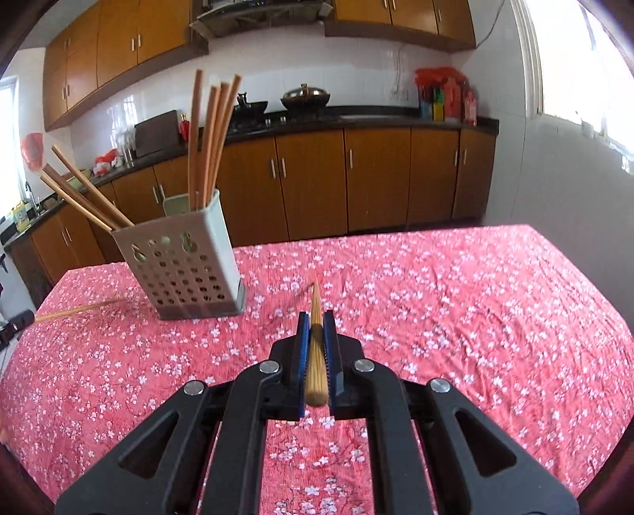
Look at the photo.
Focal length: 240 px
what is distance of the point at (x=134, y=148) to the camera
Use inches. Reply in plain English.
Looks like 56.6 inches.
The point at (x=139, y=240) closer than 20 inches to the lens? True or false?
True.
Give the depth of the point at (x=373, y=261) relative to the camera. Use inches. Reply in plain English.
That's 14.2 inches.
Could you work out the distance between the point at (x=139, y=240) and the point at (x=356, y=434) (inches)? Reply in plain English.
The distance is about 10.9 inches.
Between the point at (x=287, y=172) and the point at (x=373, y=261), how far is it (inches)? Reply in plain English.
About 42.9 inches, straight-line.
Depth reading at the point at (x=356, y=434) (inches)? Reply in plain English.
6.3 inches or so.
